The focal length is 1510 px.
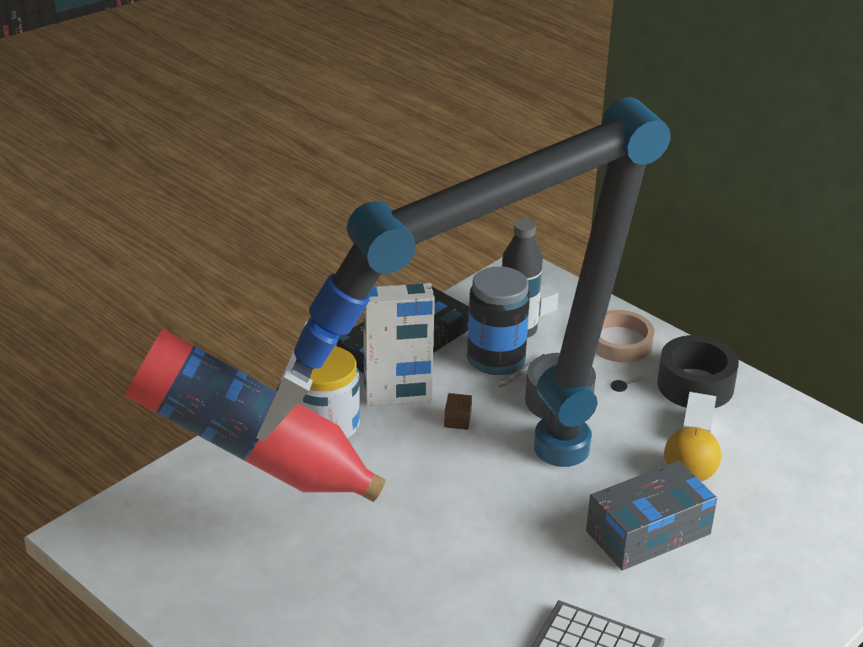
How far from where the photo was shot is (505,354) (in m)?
2.077

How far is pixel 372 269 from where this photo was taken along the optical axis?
63.83 inches

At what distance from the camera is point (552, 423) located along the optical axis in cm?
193.4

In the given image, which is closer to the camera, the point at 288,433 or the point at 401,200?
the point at 288,433

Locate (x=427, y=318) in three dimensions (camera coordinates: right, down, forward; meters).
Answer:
(-0.005, -0.006, 1.971)

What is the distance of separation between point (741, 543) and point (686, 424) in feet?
0.635

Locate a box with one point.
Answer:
[651, 515]

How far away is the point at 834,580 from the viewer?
1.797m

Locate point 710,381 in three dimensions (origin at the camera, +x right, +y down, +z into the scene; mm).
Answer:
(374, 78, 2025)

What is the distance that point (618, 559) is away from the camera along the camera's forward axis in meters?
1.802

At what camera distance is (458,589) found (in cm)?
177.3

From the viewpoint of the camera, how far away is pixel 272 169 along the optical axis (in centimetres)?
401.0

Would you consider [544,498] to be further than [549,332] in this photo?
No

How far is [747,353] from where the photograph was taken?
2403mm

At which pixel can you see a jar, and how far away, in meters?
[498,320], 2.042 meters

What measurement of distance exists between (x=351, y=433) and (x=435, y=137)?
228.6 cm

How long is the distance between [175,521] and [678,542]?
61.5 cm

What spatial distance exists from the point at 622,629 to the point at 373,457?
42.2 centimetres

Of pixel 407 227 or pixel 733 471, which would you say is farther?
pixel 733 471
